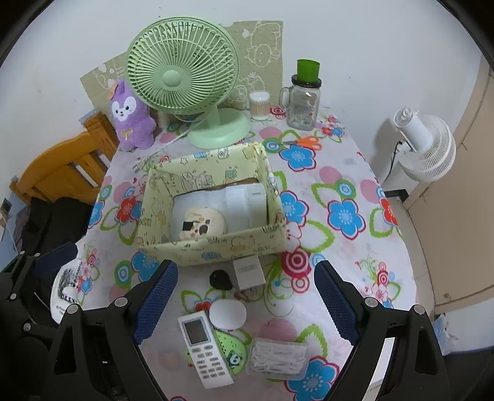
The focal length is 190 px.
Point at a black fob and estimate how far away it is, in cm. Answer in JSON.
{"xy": [220, 279], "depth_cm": 28.5}
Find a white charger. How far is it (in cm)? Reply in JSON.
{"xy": [249, 273], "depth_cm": 26.7}
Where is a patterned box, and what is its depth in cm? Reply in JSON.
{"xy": [216, 247], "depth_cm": 23.1}
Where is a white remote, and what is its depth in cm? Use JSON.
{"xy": [205, 352], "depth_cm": 20.7}
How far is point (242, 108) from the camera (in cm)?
53.1
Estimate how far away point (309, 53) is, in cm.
37.2
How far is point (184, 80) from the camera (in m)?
0.25
